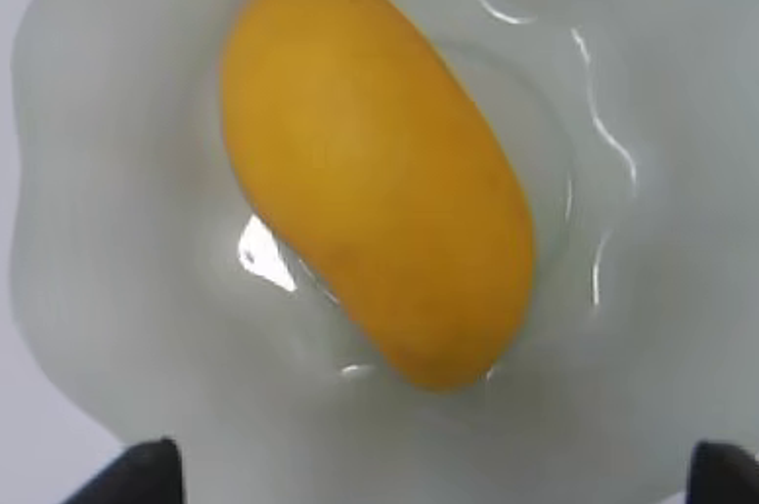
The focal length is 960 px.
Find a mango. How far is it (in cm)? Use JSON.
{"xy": [364, 153], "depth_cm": 23.6}
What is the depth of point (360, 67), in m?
0.238
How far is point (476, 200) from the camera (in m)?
0.241
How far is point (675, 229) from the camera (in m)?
0.277
